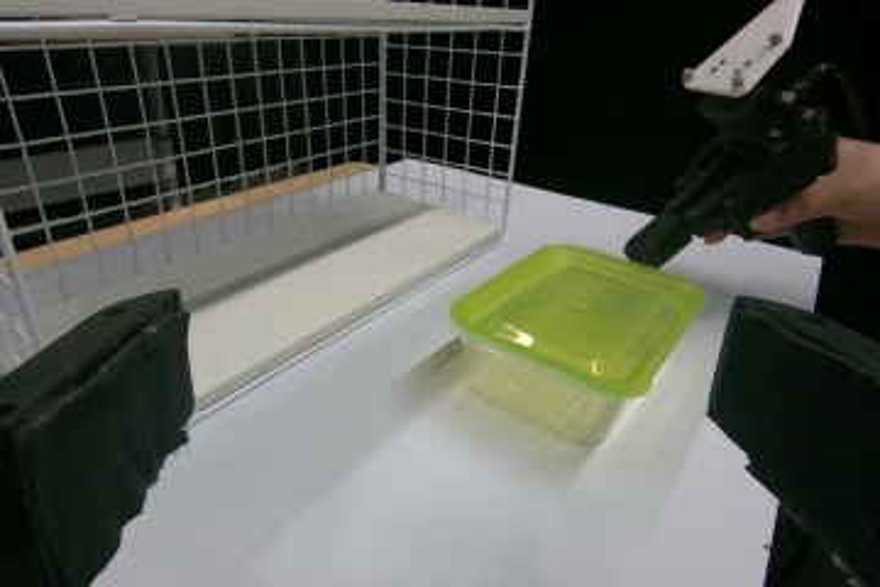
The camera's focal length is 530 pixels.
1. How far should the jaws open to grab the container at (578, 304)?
Approximately 114 millimetres
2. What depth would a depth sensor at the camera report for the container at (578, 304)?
Approximately 358 millimetres
